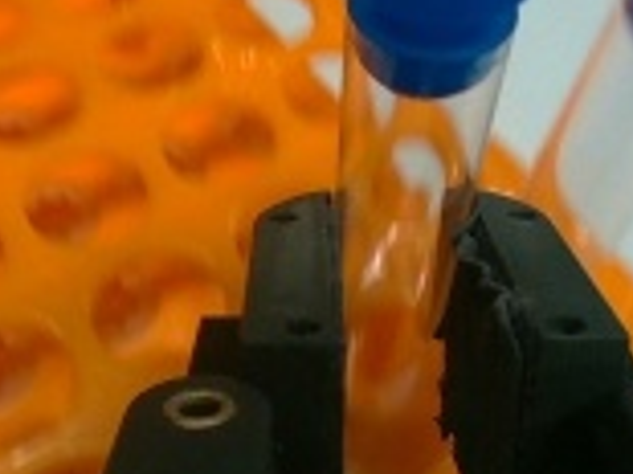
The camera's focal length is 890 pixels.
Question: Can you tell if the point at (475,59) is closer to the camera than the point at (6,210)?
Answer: Yes

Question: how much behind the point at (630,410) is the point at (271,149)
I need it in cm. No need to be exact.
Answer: 7

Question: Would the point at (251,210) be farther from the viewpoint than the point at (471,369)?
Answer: Yes

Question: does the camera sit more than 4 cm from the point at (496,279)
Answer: Yes

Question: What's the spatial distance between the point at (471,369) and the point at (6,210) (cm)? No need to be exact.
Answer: 8

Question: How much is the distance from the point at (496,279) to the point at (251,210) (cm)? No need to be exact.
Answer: 5

